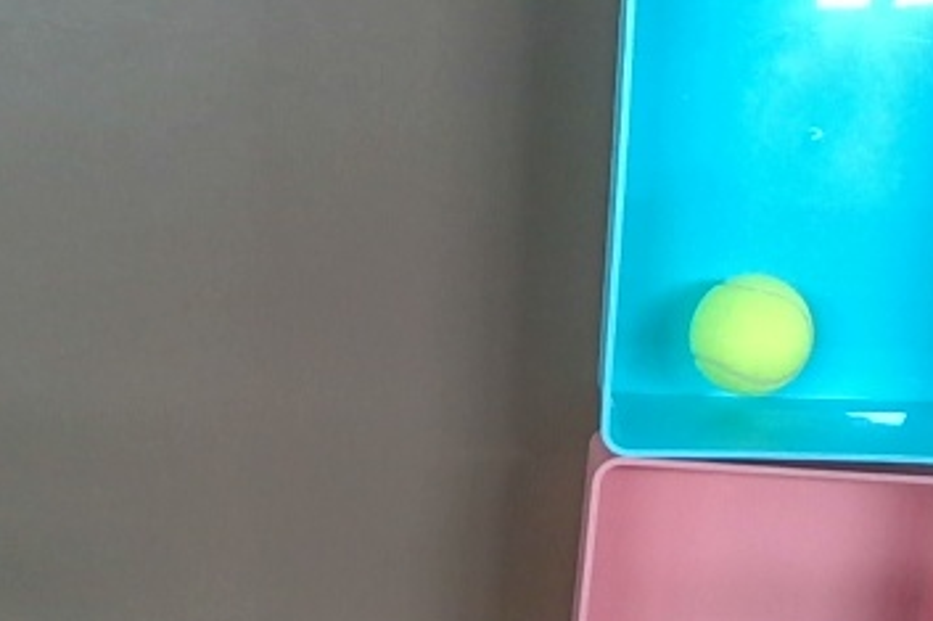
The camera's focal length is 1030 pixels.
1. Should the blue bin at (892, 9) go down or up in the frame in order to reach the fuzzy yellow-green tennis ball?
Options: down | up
down
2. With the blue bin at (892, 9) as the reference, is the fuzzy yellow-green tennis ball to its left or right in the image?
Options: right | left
left
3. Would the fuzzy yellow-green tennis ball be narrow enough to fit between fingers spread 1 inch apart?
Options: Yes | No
No
